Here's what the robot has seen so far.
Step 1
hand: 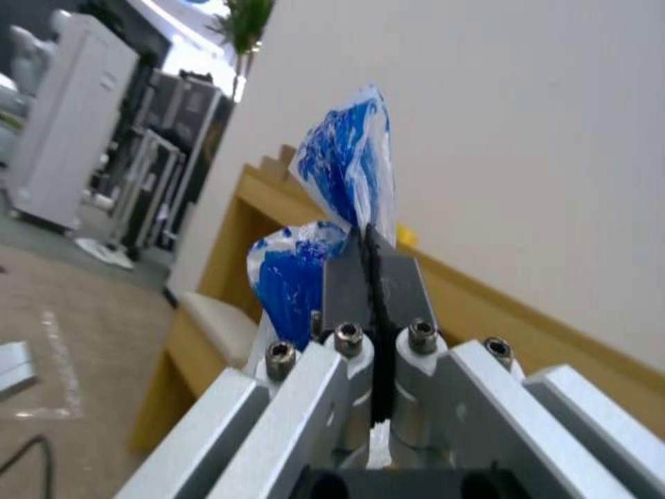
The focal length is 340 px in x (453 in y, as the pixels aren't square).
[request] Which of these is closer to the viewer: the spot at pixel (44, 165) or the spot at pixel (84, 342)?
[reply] Going with the spot at pixel (84, 342).
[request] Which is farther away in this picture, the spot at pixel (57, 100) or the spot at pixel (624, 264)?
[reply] It's the spot at pixel (57, 100).
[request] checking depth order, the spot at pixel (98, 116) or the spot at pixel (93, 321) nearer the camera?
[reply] The closer one is the spot at pixel (93, 321).
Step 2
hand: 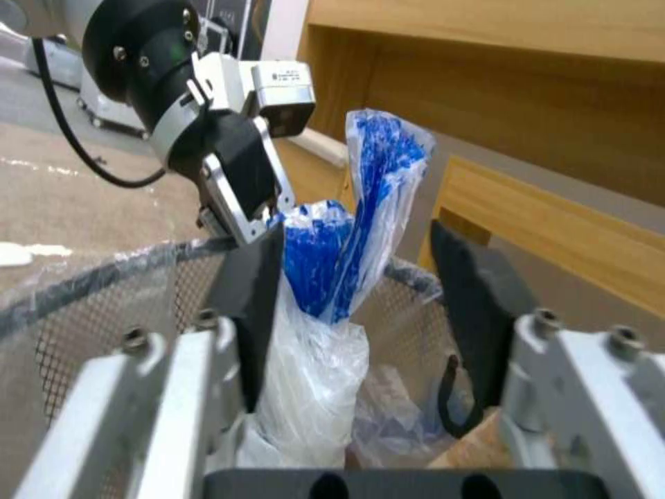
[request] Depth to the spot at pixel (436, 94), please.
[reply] 1.25 meters or so.
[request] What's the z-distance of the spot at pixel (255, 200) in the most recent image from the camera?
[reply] Somewhere near 0.19 meters.
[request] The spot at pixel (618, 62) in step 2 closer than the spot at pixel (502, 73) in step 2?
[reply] Yes.
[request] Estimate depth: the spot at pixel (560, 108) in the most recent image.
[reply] Its depth is about 0.97 meters.
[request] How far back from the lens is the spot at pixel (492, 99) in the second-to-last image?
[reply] About 1.26 meters from the camera.
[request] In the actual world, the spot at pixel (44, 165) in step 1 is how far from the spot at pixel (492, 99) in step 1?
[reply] That's roughly 2.59 meters.
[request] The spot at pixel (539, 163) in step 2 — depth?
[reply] About 1.03 meters from the camera.
